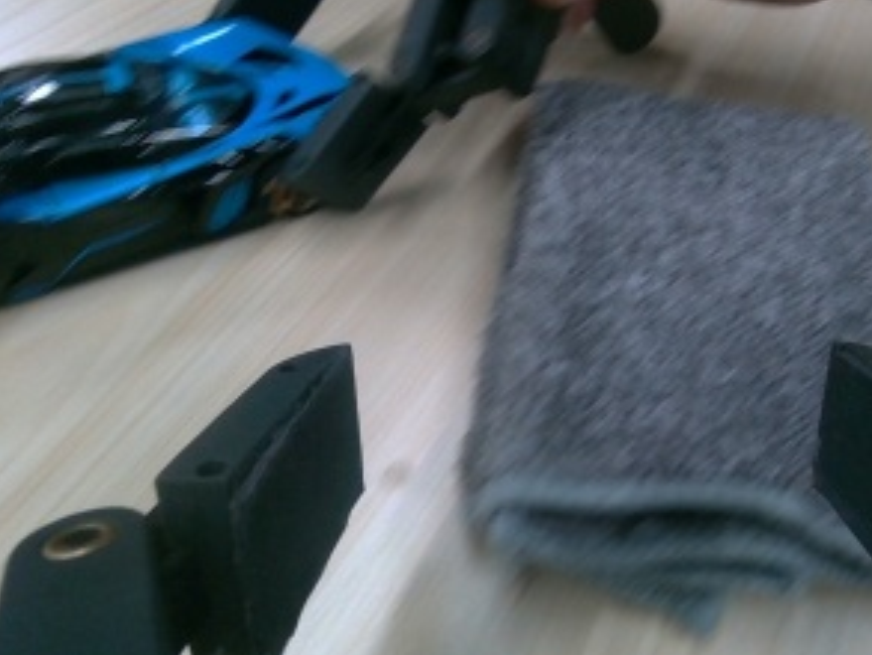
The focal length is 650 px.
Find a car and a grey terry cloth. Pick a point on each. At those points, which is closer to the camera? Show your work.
Car: at (93, 162), depth ≈ 15.9 cm
Grey terry cloth: at (602, 504), depth ≈ 11.7 cm
Compare the depths: 11.7 < 15.9
Closer: grey terry cloth
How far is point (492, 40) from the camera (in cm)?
15.4
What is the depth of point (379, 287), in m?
0.178
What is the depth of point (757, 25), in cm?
27.4
